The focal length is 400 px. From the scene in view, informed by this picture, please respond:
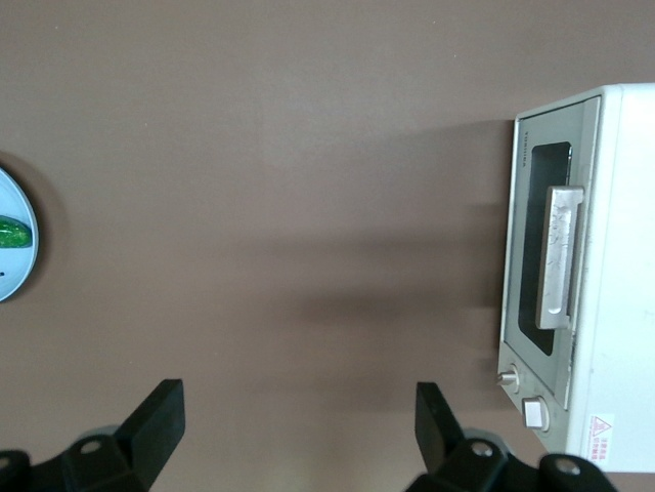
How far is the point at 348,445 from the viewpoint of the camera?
61.6cm

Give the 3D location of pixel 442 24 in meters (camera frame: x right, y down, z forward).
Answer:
(0.141, -0.284, 0.498)

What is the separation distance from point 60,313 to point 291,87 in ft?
1.562

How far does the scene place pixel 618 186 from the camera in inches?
12.91

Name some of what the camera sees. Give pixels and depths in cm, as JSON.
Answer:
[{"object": "oven door", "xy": [527, 267], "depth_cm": 46.9}]

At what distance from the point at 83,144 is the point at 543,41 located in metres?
0.626

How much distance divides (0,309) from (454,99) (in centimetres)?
72.5

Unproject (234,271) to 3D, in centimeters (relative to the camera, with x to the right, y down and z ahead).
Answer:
(-14.0, 3.5, 56.8)

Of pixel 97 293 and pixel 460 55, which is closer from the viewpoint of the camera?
pixel 460 55

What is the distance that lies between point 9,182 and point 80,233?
10.8cm

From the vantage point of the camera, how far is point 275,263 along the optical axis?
0.564 m

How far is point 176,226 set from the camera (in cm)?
55.8

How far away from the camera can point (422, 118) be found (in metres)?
0.520

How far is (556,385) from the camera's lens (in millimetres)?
398

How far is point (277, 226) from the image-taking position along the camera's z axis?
21.79 inches

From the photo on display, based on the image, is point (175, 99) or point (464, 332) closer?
point (175, 99)

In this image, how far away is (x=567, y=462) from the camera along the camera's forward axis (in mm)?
90

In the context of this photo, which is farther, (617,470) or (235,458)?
(235,458)
